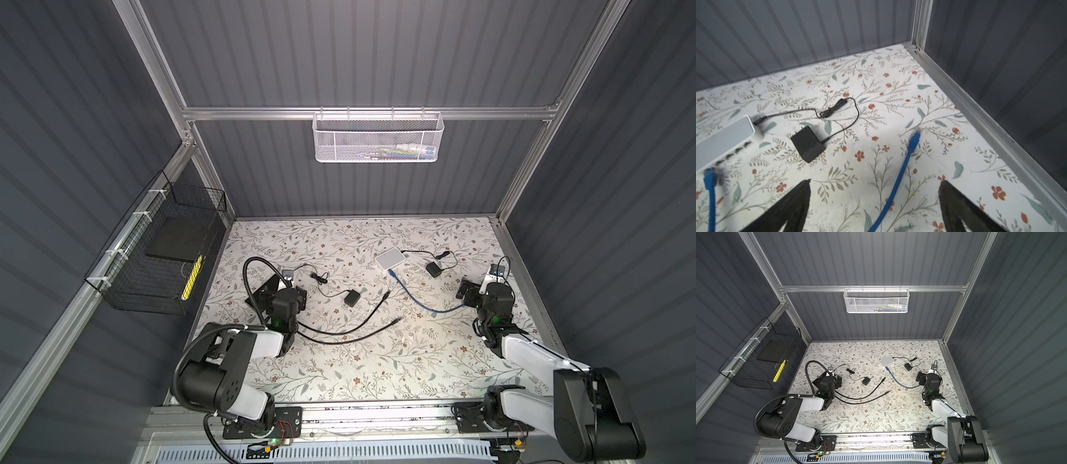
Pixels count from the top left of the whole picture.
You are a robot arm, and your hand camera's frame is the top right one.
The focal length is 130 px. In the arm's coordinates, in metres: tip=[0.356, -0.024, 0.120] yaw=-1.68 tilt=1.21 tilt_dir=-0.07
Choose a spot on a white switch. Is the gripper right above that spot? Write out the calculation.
White switch: pixel (726, 140)
Spot straight below the gripper: (880, 211)
Gap right in the image ≈ -0.289 m
Gap up in the image ≈ 0.104 m
Image right, in the arm's axes = (cos(yaw), sin(yaw)) = (cos(-1.68), sin(-1.68)) = (-0.109, -0.994)
Image up, in the arm's axes = (-sin(yaw), cos(yaw)) = (0.994, -0.109)
Move = gap right × image right + gap up × image up = -0.289 × (-0.109, -0.994) + 0.104 × (0.994, -0.109) = (0.135, 0.276) m
Goal = tip + move = (0.356, -0.024) + (0.135, 0.276) = (0.491, 0.252) m
Distance to move = √(0.135² + 0.276²) = 0.307 m
Lined up (within 0.02 m)? 0.307 ≥ 0.02, so no
